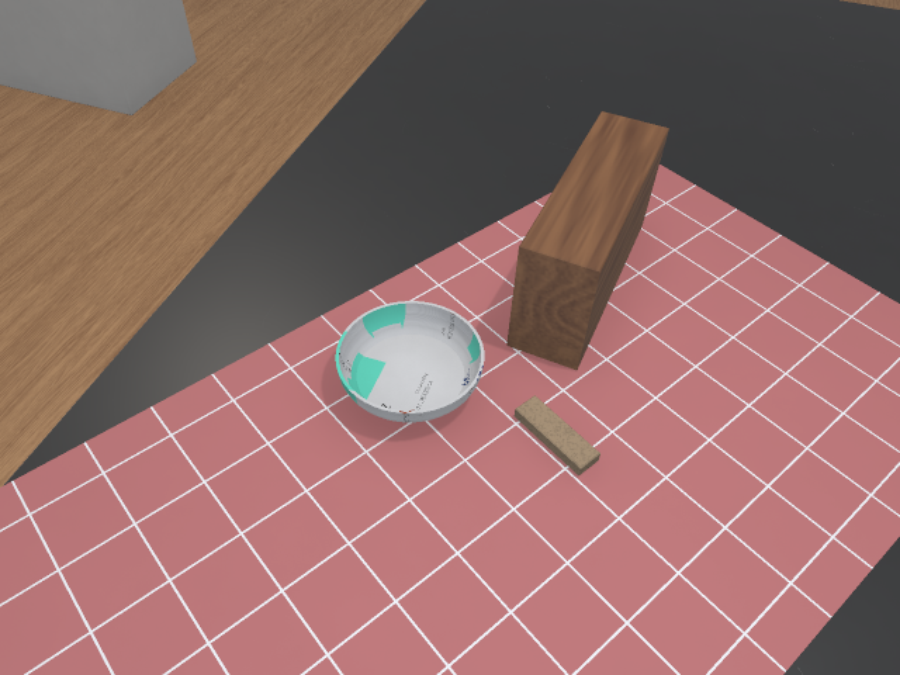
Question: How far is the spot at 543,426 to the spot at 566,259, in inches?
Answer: 4.1 inches

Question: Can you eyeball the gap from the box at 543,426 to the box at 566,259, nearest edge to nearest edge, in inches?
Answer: 1.5 inches

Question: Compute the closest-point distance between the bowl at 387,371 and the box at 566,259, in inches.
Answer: 1.0 inches

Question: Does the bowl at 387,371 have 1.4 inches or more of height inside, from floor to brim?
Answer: No

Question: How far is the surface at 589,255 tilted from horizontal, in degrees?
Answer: 0 degrees

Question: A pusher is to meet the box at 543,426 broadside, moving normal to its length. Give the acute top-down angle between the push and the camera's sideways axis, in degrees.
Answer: 42 degrees

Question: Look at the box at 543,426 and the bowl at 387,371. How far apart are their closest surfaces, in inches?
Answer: 1.1 inches

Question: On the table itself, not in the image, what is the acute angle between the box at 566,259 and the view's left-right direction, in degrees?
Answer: 65 degrees

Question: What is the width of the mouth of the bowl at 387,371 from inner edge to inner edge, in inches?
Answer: 3.5 inches

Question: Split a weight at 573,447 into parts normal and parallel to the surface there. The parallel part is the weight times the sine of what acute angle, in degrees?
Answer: 1 degree

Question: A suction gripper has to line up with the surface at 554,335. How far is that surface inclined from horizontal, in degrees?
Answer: 90 degrees

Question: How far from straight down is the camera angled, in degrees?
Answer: 42 degrees

